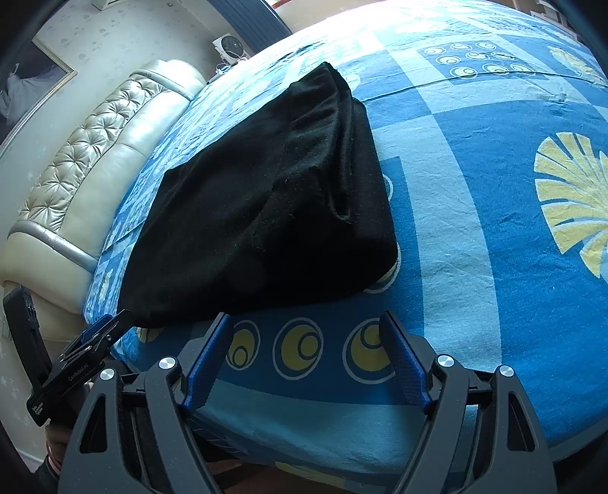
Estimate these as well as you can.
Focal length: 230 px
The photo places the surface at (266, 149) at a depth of 0.147 meters.
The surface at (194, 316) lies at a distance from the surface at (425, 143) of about 0.198 meters.
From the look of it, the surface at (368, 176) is 0.097 meters from the camera.
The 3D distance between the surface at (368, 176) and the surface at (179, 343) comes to 0.197 meters.
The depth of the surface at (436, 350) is 0.083 meters.
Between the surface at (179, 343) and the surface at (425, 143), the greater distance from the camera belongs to the surface at (179, 343).
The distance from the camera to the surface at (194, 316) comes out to 0.144 meters.
